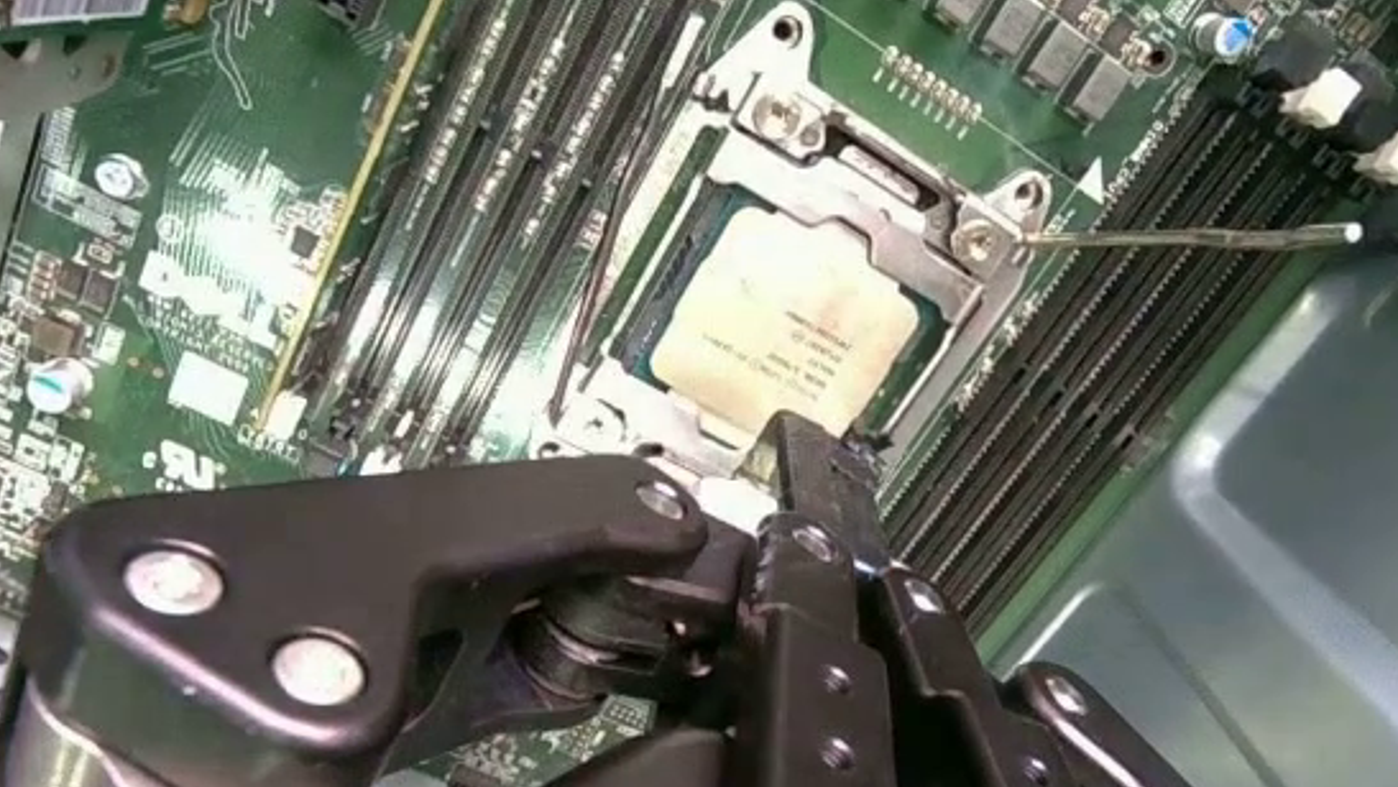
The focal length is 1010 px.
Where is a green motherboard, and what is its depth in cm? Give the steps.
Pixel: (522, 177)
Endpoints: (1, 281), (1302, 281)
Size in the image = 1302 - 1 = 1301 px
Actual size: about 25.9 cm
Depth = focal length * actual size / size in the image = 1010 * 25.9 / 1301 = 20.1 cm
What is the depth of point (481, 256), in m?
0.19
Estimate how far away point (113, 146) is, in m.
0.18
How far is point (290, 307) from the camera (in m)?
0.20
